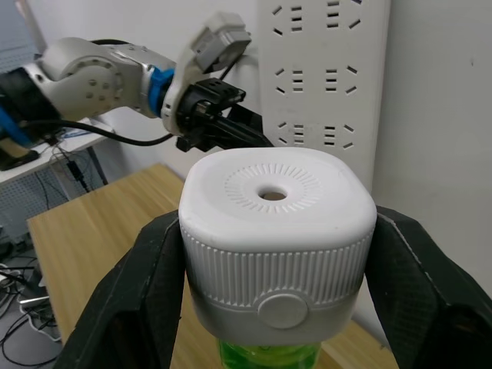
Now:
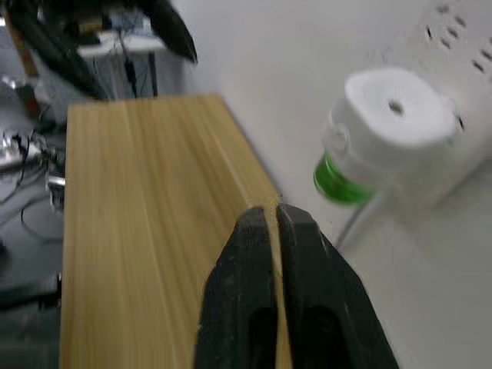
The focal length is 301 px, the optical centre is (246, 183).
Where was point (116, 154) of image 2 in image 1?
[86, 244]
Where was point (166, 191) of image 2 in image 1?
hidden
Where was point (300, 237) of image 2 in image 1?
on the gripper
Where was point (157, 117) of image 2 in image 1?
[112, 200]
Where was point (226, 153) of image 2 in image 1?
hidden
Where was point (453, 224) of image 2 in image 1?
hidden
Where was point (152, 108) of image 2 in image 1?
[105, 193]
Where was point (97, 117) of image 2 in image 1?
[58, 219]
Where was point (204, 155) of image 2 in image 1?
hidden
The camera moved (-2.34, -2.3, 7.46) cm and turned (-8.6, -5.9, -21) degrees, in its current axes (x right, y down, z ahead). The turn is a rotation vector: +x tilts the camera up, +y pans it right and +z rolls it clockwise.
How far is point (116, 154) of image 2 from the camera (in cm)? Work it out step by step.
Match in image 1: (86, 244)
Lens distortion: small
Without the rotation = (86, 244) rotated by (8.6, 5.9, 21) degrees = (121, 145)
Shift in y = 145 - 154 = -9 px, too small to triangulate
Depth by eye ≈ 47.6 cm
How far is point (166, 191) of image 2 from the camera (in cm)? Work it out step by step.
Match in image 1: hidden, so can't triangulate
Depth by eye ≈ 43.5 cm
